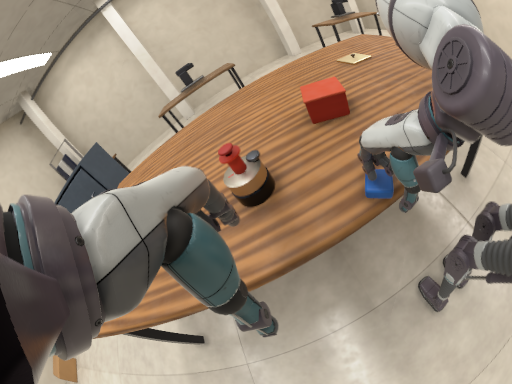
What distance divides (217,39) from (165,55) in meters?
1.358

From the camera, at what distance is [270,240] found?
40.5cm

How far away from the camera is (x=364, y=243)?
1008 millimetres

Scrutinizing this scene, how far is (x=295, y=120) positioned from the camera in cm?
64.2

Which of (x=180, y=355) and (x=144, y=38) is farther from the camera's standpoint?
(x=144, y=38)

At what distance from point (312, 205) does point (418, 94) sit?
0.554 meters

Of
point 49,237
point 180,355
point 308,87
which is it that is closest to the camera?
point 49,237

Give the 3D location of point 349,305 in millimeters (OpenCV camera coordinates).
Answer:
(500, 607, 839)

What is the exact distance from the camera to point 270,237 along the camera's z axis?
1.344 feet

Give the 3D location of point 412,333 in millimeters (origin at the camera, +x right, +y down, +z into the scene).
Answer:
(782, 707, 563)

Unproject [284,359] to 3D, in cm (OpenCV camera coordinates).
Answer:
(15.7, 92.5, 79.2)

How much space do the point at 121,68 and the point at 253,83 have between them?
472.5 cm

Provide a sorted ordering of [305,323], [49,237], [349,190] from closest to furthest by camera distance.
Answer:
1. [49,237]
2. [349,190]
3. [305,323]

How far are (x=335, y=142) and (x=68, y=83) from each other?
6.452m

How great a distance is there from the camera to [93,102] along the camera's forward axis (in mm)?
3597

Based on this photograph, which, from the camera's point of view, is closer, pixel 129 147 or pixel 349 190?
pixel 349 190

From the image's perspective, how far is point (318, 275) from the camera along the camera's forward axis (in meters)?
1.033

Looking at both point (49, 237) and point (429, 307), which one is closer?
point (49, 237)

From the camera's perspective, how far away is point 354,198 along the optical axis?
36.8 cm

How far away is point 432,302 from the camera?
57.0 cm

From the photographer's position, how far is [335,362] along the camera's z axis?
2.196ft

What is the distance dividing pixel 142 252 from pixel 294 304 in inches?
45.16

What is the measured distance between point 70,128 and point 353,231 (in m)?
6.820
